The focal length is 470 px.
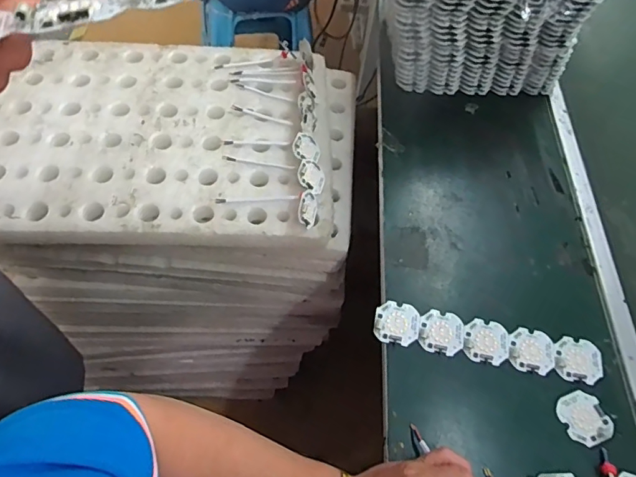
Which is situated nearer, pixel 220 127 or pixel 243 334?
pixel 220 127

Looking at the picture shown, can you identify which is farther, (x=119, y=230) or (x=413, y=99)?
(x=413, y=99)

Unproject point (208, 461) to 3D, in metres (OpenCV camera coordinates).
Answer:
(-0.085, 0.174, 0.370)

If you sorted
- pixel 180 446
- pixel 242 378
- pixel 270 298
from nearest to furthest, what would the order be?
pixel 180 446, pixel 270 298, pixel 242 378

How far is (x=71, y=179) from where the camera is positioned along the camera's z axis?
63.4 cm

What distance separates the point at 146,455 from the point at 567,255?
49.8 cm

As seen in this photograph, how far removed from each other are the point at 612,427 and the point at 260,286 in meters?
0.490

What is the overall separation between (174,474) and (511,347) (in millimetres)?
352

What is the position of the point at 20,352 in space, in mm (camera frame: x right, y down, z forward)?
(-366, 141, 583)

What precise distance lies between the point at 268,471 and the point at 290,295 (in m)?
0.405

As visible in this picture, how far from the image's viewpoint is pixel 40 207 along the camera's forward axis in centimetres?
60.6

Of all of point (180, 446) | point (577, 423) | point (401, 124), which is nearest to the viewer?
point (180, 446)

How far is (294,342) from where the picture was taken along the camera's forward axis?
0.974 meters

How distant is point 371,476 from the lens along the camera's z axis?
41.3cm

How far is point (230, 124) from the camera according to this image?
70.2cm

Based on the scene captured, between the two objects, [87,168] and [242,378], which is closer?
[87,168]

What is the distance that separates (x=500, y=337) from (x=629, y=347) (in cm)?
13.8

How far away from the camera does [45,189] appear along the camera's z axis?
62.2 centimetres

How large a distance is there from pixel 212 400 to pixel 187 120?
721 mm

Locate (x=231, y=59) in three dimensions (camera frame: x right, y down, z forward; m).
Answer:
(-0.142, -0.294, 0.776)

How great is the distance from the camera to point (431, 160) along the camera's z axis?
640 mm

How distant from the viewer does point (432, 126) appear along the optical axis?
2.231 feet

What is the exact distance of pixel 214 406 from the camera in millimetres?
1138
